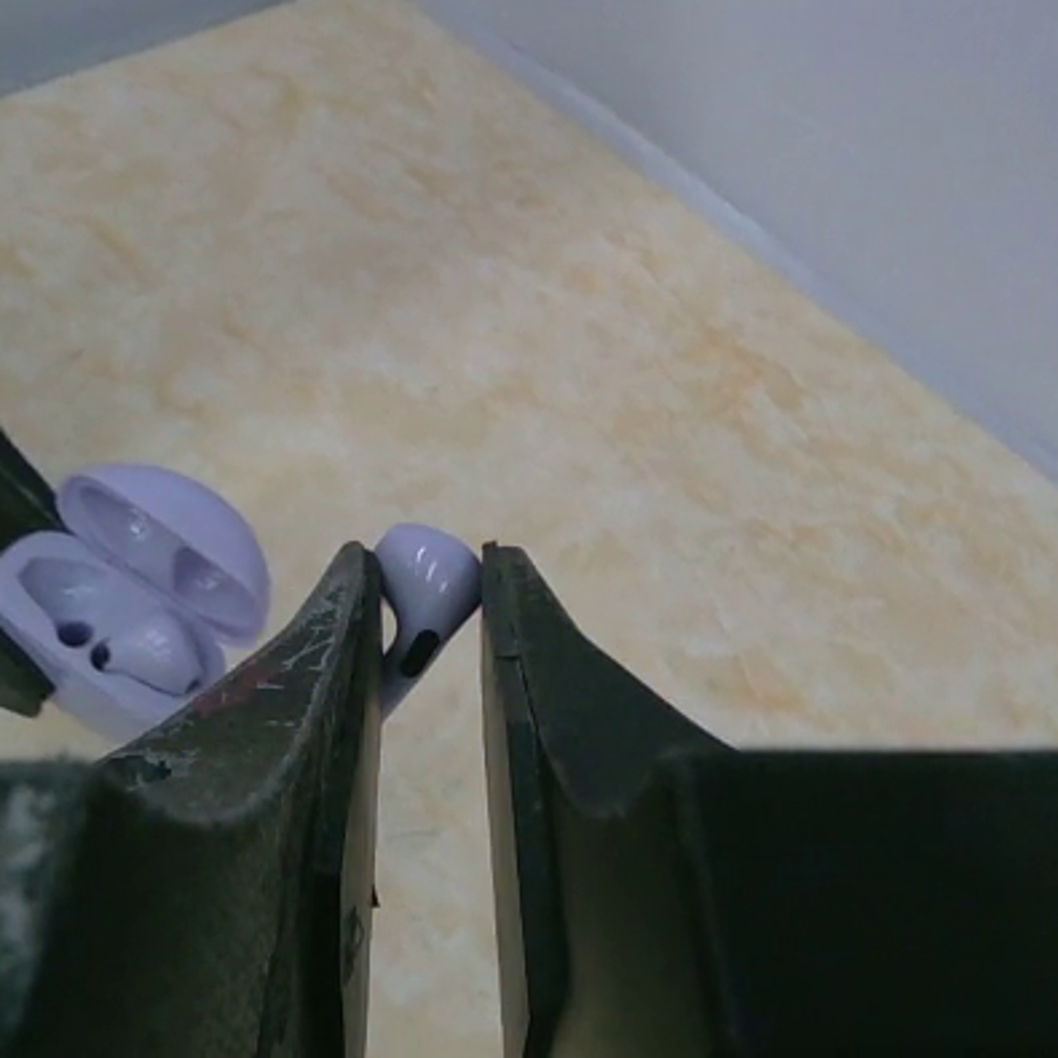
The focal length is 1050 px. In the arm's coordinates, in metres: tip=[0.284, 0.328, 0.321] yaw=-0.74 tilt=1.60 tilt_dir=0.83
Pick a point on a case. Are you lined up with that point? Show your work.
Case: at (116, 609)
Where the gripper would land if lowered vertically: (444, 566)
Error right in the image ≈ -0.052 m
Error up in the image ≈ 0.019 m (measured in the arm's xy plane; from this camera angle, the point appears below the landing spot)
Image right, in the arm's axes = (cos(yaw), sin(yaw)) = (cos(-0.74), sin(-0.74)) = (0.738, -0.674)
Image up, in the arm's axes = (-sin(yaw), cos(yaw)) = (0.674, 0.738)
Move = error right * image right + error up * image up = -0.052 * (0.738, -0.674) + 0.019 * (0.674, 0.738) = (-0.026, 0.049) m
New position = tip + move = (0.284, 0.328) + (-0.026, 0.049) = (0.258, 0.377) m
Length of the move = sqrt((-0.026)^2 + 0.049^2) = 0.055 m
Lined up (within 0.02 m)? 0.055 >= 0.02, so no
